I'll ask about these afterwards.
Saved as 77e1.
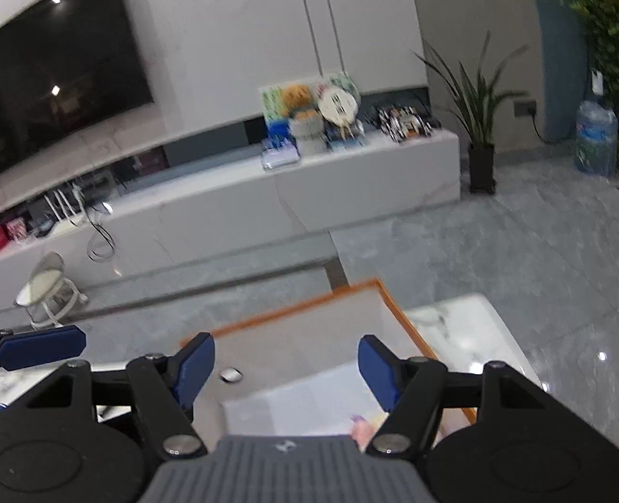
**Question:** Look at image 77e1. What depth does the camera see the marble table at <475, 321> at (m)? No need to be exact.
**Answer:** 0.4

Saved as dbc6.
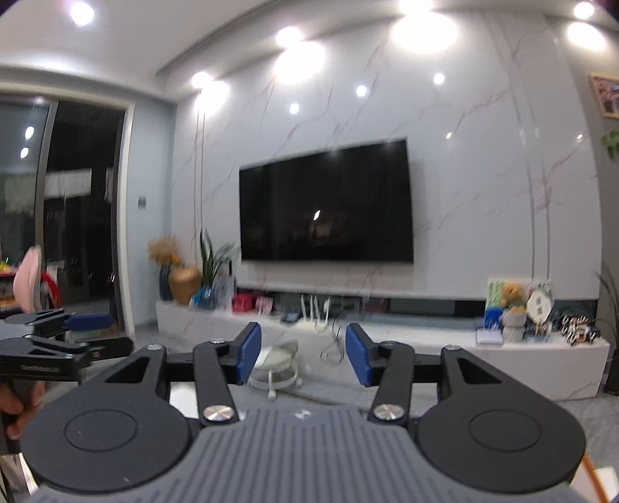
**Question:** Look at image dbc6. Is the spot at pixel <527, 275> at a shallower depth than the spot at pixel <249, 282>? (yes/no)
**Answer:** Yes

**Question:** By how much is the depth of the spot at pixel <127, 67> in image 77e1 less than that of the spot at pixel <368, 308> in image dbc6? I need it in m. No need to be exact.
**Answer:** 0.6

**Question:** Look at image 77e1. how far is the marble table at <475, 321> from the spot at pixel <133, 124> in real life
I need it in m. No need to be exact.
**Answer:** 1.6

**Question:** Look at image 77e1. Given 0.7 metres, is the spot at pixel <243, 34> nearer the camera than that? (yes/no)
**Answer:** No

